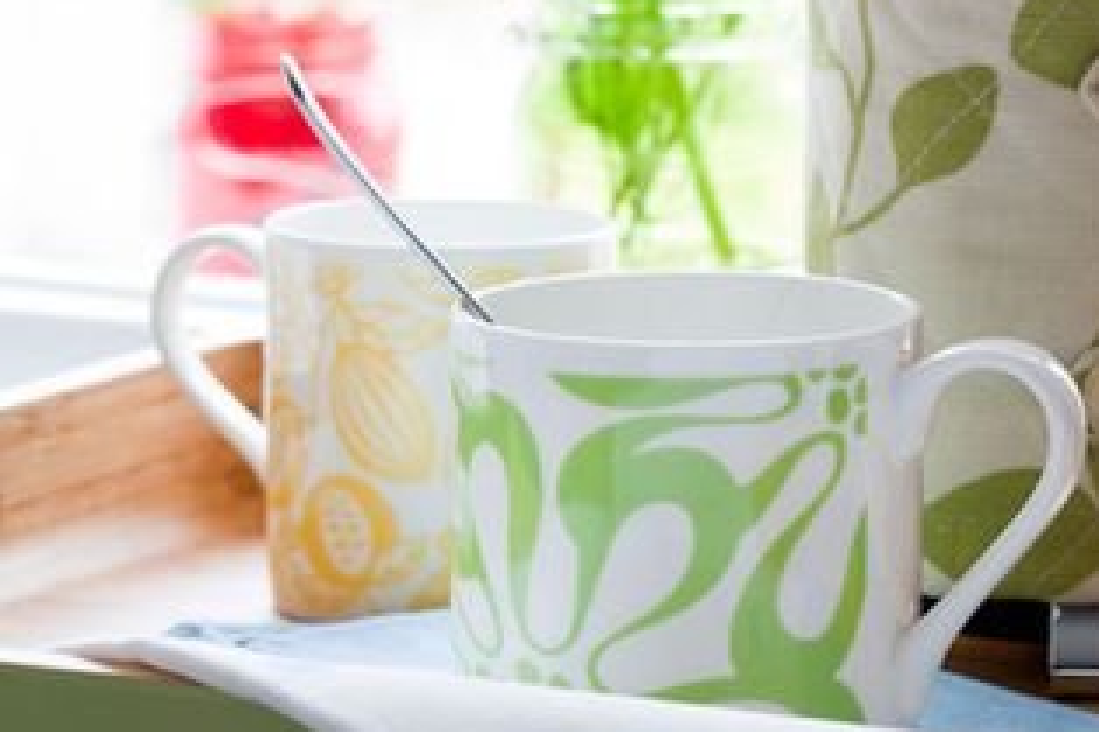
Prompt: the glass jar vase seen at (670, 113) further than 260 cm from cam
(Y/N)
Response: N

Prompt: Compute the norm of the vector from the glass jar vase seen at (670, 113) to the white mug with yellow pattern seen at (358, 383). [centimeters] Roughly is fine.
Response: A string stretched from the glass jar vase seen at (670, 113) to the white mug with yellow pattern seen at (358, 383) would measure 19 cm.

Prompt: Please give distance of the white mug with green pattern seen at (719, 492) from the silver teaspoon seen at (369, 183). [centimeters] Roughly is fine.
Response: Measured in 3D, the distance from the white mug with green pattern seen at (719, 492) to the silver teaspoon seen at (369, 183) is 13 cm.

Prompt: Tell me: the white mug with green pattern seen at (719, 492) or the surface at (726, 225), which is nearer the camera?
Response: Between the surface at (726, 225) and the white mug with green pattern seen at (719, 492), the nearer to the camera turns out to be the white mug with green pattern seen at (719, 492).

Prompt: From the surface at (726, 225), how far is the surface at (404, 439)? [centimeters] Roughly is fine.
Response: The distance from the surface at (726, 225) to the surface at (404, 439) is 19 cm.

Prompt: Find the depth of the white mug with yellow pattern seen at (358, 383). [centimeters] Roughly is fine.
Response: The white mug with yellow pattern seen at (358, 383) lies at roughly 112 cm from the camera.

